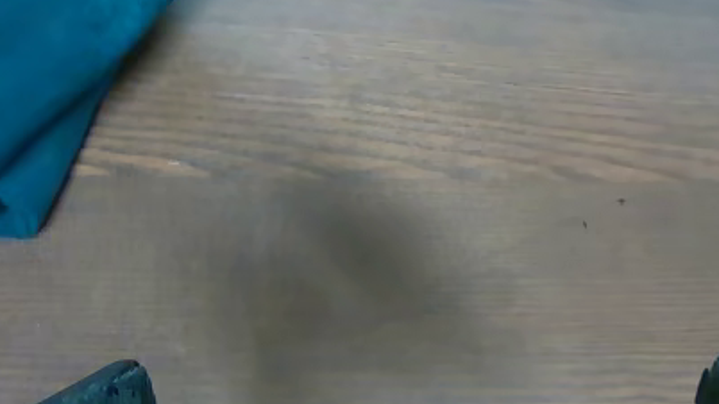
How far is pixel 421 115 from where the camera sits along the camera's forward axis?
43.1 centimetres

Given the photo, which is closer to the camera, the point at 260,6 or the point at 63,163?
the point at 63,163

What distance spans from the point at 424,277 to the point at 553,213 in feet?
0.350

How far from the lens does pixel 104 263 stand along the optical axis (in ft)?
1.176

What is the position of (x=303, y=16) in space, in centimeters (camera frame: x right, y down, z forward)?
(-4.4, -15.0, 47.4)

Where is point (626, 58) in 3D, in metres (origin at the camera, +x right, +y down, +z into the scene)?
(0.233, -0.126, 0.480)

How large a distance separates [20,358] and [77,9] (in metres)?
0.197

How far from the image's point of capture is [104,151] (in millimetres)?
398

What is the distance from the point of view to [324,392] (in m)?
0.328

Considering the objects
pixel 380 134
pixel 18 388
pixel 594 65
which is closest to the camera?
pixel 18 388

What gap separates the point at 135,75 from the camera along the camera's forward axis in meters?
0.432

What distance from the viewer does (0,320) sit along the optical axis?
1.110 ft

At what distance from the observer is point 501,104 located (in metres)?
0.442

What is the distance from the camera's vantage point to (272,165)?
0.401 metres

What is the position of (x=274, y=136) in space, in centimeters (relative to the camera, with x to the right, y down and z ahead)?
(-5.8, -4.6, 41.3)

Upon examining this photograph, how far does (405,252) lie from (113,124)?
21.4cm

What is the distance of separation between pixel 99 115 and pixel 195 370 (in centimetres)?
19.2

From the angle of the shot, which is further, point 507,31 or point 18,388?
point 507,31

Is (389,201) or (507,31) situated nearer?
(389,201)

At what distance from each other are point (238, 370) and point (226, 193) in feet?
0.375

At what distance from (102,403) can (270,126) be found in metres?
0.343

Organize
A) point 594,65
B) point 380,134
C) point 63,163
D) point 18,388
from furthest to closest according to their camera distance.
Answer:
point 594,65 > point 380,134 > point 63,163 > point 18,388

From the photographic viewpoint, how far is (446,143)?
0.419m
